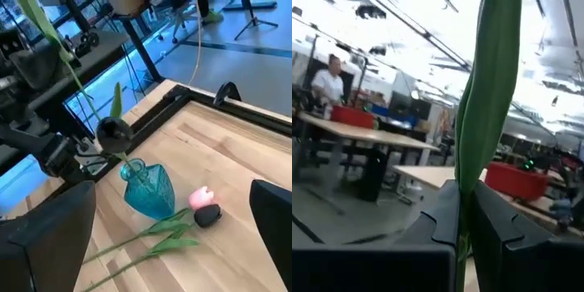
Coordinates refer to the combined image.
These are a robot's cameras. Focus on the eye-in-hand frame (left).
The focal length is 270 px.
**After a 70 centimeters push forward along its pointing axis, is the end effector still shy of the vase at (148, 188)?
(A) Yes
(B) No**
B

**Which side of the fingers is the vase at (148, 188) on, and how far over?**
0.6 inches left

